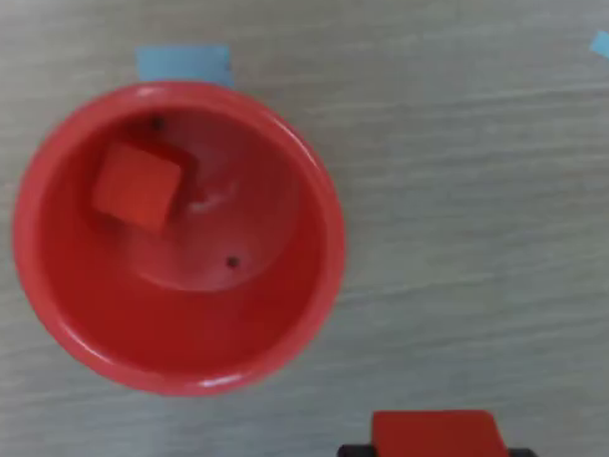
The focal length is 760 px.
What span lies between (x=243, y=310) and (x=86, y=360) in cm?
6.4

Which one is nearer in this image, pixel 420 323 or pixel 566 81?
pixel 566 81

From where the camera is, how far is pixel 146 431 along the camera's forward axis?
1.047 ft

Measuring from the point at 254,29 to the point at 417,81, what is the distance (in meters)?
0.063

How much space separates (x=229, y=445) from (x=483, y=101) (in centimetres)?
17.5

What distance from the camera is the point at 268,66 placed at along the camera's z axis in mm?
279

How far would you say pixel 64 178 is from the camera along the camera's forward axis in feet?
0.729

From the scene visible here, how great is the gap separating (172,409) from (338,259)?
13.2cm

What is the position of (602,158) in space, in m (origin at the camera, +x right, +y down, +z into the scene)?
(0.114, -0.027, 0.298)

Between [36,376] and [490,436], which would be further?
[36,376]

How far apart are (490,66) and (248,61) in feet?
0.292

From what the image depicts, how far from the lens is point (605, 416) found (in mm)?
333

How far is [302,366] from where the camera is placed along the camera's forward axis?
316 millimetres

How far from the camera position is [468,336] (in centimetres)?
31.7

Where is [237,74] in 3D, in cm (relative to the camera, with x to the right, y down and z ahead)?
(-2.5, -5.7, 27.9)

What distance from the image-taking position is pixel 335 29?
27.7cm

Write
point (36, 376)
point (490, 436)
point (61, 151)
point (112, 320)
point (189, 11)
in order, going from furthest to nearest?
1. point (36, 376)
2. point (189, 11)
3. point (112, 320)
4. point (61, 151)
5. point (490, 436)

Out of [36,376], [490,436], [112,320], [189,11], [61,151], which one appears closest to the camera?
[490,436]

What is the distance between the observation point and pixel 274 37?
10.86 inches

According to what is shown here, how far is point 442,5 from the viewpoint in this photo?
10.91 inches

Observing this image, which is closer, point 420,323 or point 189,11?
point 189,11

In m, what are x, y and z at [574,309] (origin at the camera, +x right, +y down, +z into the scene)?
(0.110, 0.033, 0.316)

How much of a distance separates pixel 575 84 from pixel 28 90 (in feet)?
0.661
